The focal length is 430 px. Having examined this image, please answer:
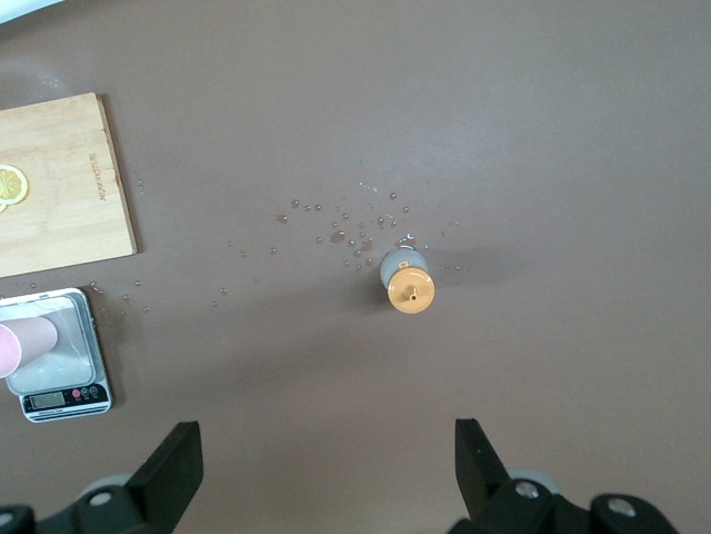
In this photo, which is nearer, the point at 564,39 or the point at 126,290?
the point at 564,39

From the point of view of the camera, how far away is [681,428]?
0.66 m

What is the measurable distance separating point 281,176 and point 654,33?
1.824 ft

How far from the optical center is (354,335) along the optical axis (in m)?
0.67

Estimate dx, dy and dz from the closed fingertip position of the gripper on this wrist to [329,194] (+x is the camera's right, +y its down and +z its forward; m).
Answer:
(-0.032, -0.170, 0.474)

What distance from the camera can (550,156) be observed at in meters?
0.61

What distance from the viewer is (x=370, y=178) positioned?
0.63 metres

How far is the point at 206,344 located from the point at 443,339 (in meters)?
0.37

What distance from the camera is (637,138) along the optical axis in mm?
606

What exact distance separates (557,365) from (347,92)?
515 millimetres

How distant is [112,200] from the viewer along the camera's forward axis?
638 mm

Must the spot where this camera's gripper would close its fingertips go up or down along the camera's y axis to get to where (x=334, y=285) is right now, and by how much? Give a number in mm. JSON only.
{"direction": "up", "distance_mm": 35}

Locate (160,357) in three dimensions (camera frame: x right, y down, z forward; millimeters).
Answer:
(-317, 142, 685)

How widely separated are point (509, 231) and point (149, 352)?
590mm

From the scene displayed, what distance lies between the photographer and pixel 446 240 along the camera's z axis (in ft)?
2.10

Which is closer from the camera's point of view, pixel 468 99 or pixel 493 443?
pixel 468 99

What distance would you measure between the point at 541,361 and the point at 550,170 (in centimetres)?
28.5

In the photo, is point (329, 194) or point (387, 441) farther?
point (387, 441)

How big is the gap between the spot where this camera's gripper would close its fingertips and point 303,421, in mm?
561

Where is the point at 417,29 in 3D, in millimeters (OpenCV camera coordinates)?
(83, -336, 600)

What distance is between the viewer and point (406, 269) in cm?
48.7

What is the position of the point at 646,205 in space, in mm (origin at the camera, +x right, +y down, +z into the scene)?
(417, -92, 618)

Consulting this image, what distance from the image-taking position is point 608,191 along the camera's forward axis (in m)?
0.62

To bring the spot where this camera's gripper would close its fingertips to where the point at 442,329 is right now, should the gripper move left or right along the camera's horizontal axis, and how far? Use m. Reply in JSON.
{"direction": "right", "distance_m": 0.140}

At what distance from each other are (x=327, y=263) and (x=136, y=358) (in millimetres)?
348
